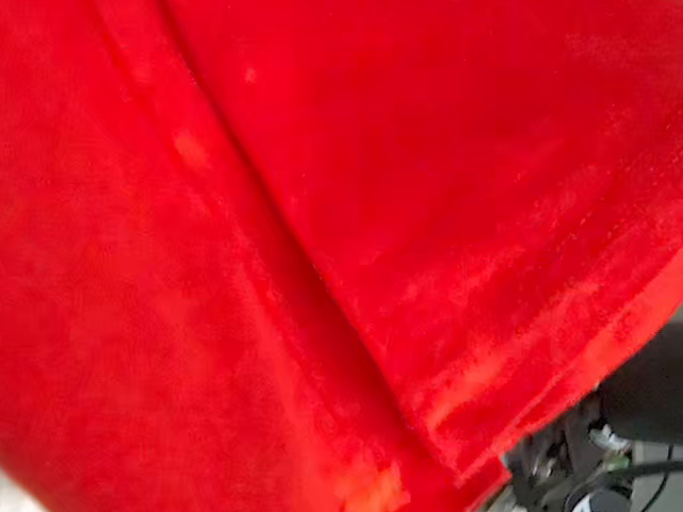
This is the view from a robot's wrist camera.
1. Please give distance of the point at (x=639, y=164) from the point at (x=307, y=0). In inches, please. Just the number.
3.8
2. Compare the depth of the point at (x=471, y=456) and the point at (x=610, y=420). Which is farther?
point at (x=610, y=420)
3. what is distance of the point at (x=639, y=164) to the camera
In inches, please. Just the number.
7.1
4. Please report the distance between the lens and the point at (x=653, y=12). In inches, please. Just the number.
7.5
5. Depth reading at the point at (x=307, y=0)? In inches, please. Just the number.
7.9
6. What's the camera's distance to the point at (x=600, y=290)? In inches, please. Just the number.
7.0
7. Checking: how far is the point at (x=153, y=17) from my camera right now? In inches, please. Just the number.
7.5
